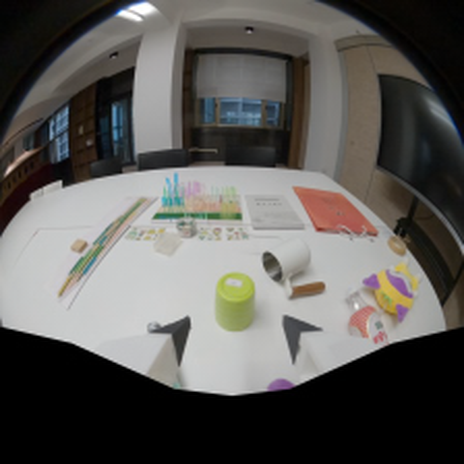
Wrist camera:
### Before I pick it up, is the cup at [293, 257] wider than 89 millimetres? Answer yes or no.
No.

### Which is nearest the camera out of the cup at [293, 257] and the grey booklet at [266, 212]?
The cup.

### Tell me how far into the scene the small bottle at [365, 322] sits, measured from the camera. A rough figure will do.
Around 22 centimetres.

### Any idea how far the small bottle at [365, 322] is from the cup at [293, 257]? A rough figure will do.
Around 20 centimetres.

